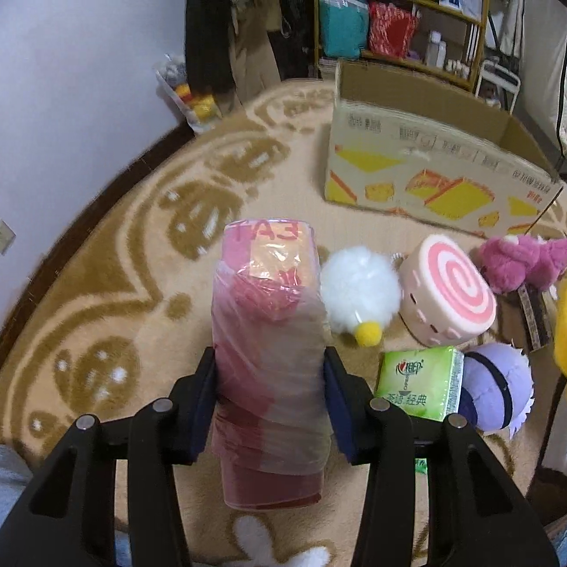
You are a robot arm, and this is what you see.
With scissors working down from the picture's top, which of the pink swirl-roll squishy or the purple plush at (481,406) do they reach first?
the pink swirl-roll squishy
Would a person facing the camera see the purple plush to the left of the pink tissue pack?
yes
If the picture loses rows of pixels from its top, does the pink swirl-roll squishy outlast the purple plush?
no
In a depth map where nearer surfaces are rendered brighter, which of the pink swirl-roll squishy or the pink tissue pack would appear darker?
the pink swirl-roll squishy
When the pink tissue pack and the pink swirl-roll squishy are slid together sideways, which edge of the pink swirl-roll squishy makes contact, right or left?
left
